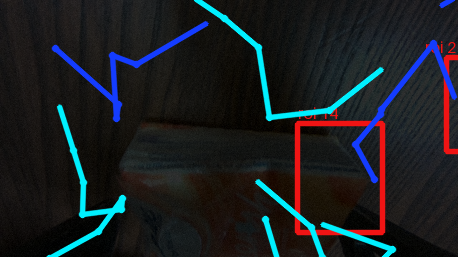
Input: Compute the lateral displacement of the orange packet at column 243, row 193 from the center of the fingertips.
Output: 0.5 centimetres to the right
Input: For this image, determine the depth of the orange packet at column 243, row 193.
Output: 6.6 centimetres
